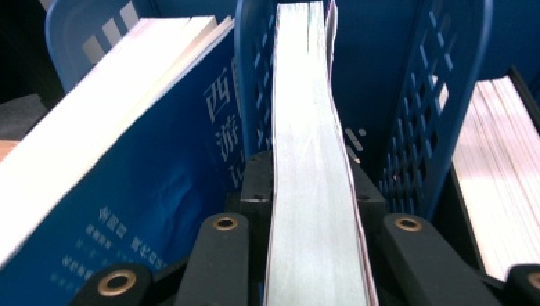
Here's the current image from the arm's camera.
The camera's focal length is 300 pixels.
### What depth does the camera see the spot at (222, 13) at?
19.0 cm

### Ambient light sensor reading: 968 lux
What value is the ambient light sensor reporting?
The ambient light sensor is reporting 968 lux.

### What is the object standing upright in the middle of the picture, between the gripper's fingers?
It is a book with its page edges facing the camera.

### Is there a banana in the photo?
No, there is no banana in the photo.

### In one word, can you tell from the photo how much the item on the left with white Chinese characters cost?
Unknown

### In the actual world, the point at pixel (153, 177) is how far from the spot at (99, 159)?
3.1 cm

